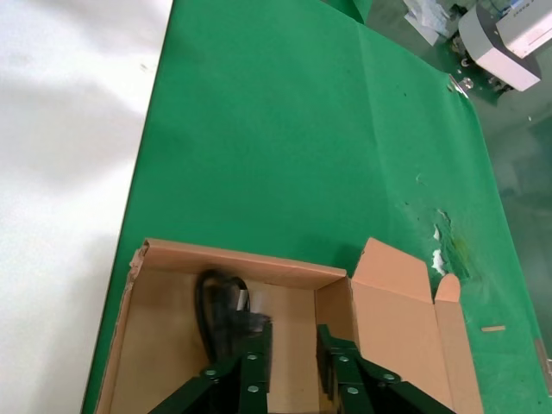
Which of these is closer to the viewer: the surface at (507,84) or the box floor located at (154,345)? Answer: The box floor located at (154,345) is closest.
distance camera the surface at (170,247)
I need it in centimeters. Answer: I'd estimate 23.8 centimeters.
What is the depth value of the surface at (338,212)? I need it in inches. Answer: Maybe 15.6 inches.
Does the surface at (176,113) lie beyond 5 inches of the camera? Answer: Yes
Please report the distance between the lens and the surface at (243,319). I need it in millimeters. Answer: I'd say 269 millimeters.
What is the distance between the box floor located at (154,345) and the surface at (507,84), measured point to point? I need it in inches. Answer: Just about 122.2 inches.
